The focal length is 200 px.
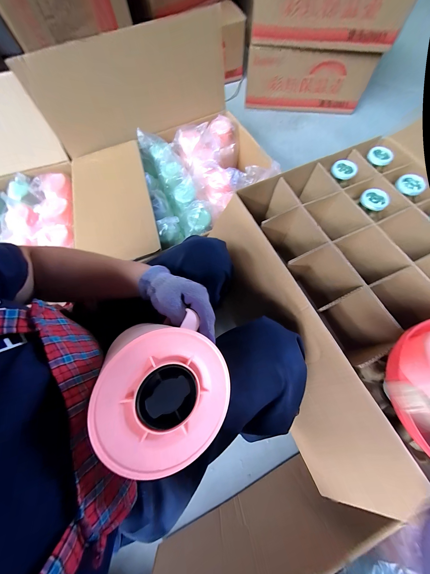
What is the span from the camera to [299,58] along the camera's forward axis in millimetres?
933

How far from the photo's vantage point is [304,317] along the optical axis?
15.16 inches

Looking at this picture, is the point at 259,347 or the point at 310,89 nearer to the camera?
the point at 259,347

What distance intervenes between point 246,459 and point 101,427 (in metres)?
0.644

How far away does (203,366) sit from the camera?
0.209 metres

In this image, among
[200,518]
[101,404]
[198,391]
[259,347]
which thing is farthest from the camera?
[200,518]

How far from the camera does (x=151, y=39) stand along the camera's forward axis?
532mm

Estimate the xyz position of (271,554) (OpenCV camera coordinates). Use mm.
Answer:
(117, 558, 415)

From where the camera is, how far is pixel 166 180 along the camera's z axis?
65.4 centimetres

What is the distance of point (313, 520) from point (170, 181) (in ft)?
3.123

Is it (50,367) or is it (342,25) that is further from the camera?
(342,25)

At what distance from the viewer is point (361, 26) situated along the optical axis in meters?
0.854

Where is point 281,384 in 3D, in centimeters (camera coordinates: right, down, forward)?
(9.8, 14.4, 29.4)

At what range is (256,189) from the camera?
1.673ft

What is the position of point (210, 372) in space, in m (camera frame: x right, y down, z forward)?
(-0.005, 0.091, 0.211)

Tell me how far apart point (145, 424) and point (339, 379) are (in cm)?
33.4

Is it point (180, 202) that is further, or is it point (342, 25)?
point (342, 25)

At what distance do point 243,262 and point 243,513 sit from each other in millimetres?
660

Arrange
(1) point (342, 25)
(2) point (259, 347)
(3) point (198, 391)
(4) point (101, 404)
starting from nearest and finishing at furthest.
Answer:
(4) point (101, 404)
(3) point (198, 391)
(2) point (259, 347)
(1) point (342, 25)

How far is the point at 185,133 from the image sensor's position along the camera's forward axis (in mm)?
701

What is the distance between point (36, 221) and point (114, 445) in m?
0.731

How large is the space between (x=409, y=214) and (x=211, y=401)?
599mm

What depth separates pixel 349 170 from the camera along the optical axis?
0.509m
